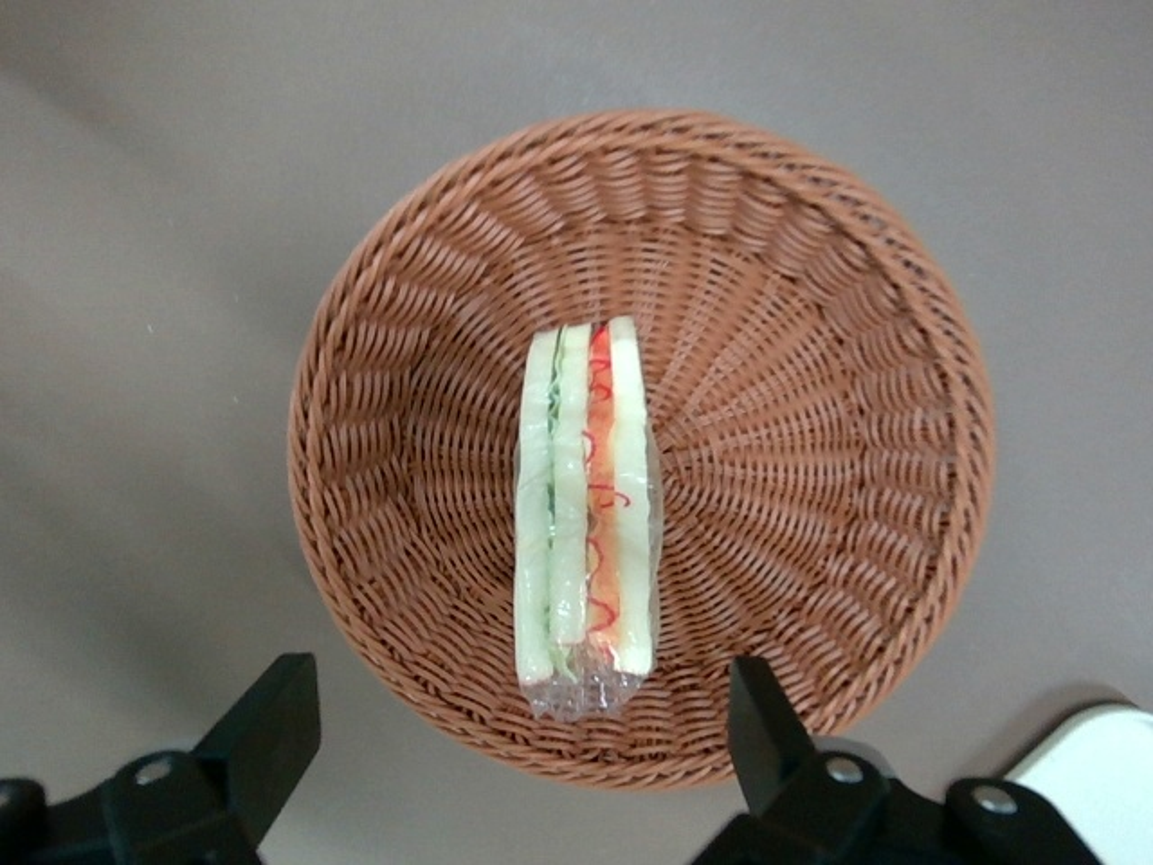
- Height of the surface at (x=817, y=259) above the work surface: 1.1 in
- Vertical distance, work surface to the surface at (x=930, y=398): 1.8 in
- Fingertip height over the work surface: 7.6 in
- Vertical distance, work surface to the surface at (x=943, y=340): 2.3 in
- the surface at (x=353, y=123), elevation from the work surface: 0.0 in
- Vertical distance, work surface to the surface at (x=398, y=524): 0.6 in
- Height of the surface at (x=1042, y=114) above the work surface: 0.0 in
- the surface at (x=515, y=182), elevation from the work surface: 1.6 in
